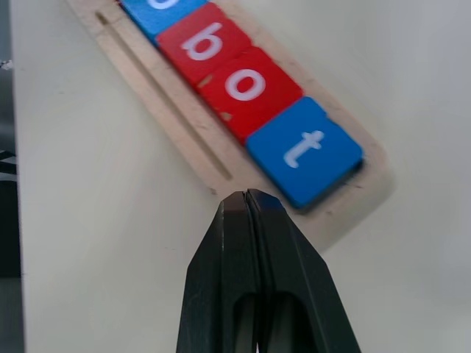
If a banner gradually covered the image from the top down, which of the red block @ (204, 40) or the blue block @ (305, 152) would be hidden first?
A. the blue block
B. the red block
B
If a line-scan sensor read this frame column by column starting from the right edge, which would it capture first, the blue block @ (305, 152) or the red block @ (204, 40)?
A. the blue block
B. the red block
A
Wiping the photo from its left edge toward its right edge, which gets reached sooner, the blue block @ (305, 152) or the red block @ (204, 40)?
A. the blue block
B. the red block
B
